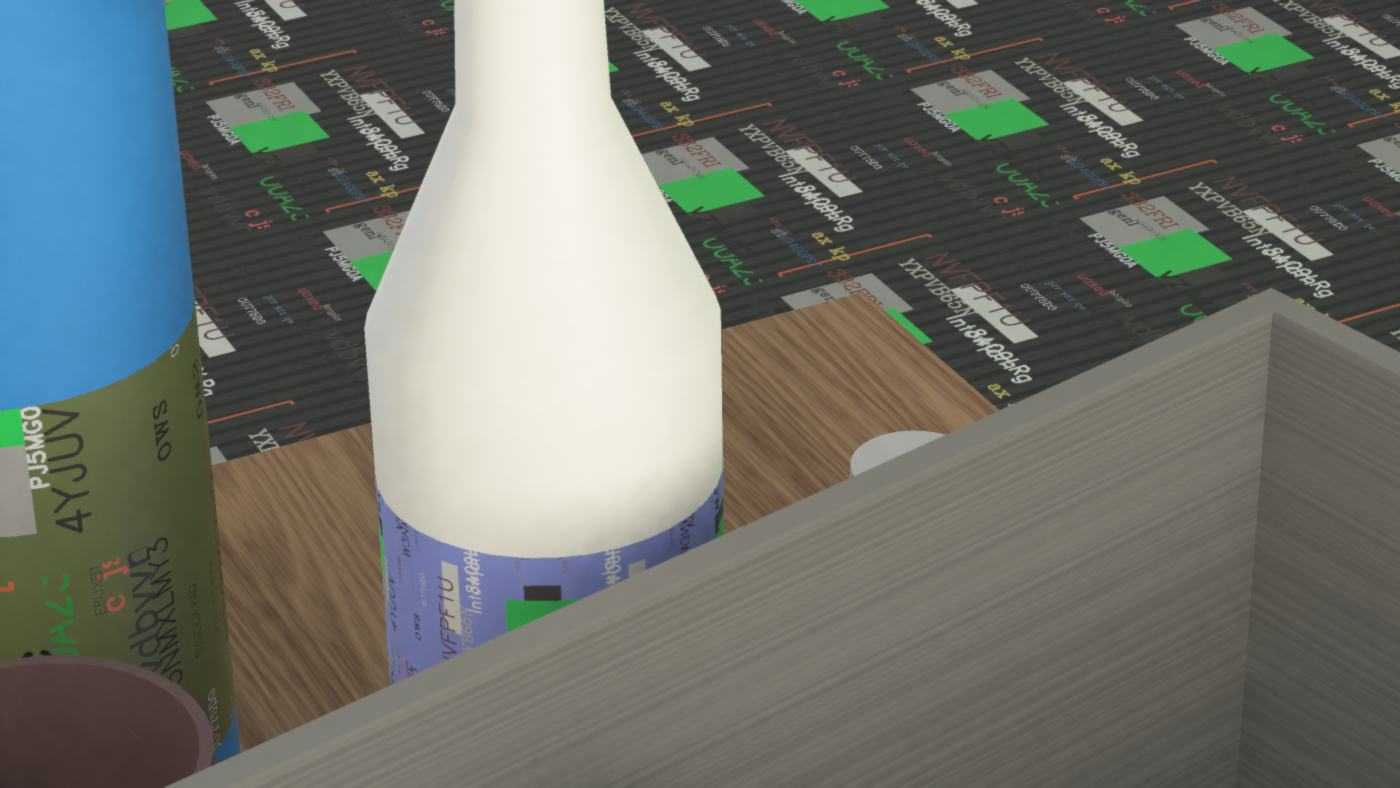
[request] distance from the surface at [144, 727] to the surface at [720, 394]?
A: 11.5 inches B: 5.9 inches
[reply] B
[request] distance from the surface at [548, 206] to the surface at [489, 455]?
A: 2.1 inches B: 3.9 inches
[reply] A
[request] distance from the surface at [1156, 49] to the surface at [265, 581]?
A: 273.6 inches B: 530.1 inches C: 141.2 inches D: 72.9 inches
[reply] D
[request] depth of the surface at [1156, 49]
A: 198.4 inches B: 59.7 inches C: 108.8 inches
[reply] C
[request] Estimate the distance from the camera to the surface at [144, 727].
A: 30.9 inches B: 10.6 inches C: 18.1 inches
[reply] A
